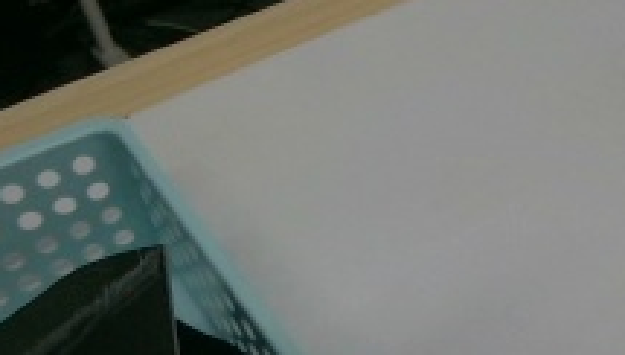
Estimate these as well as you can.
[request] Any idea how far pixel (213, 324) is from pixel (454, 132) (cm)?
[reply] Approximately 19.2 cm.
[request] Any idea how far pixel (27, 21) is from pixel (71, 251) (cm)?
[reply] Approximately 139.0 cm.
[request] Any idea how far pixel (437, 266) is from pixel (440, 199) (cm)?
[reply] Approximately 4.8 cm.
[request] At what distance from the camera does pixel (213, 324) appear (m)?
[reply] Estimated at 0.302 m.
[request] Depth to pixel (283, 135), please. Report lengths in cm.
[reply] Maybe 41.4 cm.
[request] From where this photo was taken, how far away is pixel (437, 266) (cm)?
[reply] Somewhere near 32.5 cm.
